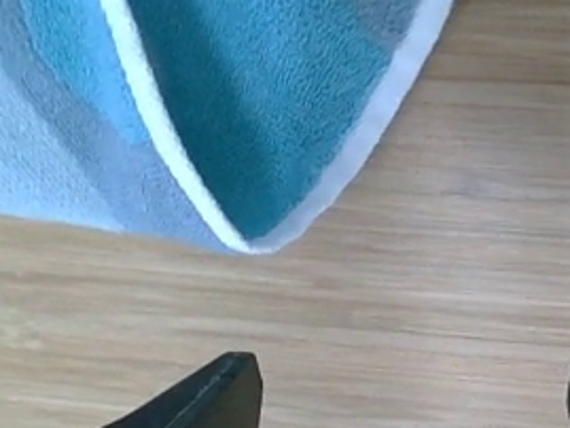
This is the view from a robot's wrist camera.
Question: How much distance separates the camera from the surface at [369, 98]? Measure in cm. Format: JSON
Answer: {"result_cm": 18.4}

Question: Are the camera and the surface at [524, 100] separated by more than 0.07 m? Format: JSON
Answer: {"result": true}

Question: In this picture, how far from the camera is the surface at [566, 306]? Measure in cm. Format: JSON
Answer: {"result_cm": 19.8}

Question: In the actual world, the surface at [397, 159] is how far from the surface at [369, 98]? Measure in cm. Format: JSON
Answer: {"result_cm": 1.8}

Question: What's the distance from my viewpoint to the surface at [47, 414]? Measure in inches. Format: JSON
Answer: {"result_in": 10.4}

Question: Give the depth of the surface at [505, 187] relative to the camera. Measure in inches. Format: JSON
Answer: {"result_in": 7.5}

